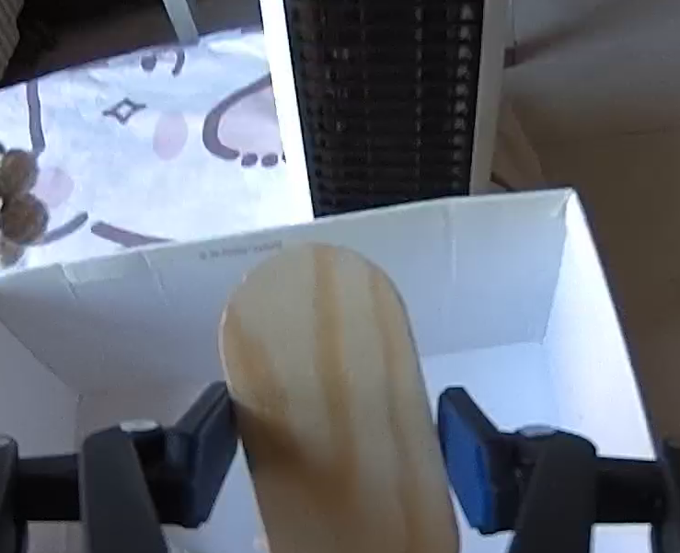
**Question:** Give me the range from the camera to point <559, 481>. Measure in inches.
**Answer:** Around 3.2 inches.

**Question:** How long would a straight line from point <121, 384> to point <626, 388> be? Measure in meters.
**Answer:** Estimated: 0.259 meters.

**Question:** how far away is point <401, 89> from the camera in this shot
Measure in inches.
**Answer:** 10.3 inches or so.

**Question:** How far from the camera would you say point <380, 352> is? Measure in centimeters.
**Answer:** Somewhere near 13.1 centimeters.

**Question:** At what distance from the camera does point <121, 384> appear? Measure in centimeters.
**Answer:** I'd say 35.6 centimeters.

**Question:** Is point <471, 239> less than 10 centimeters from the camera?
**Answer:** no

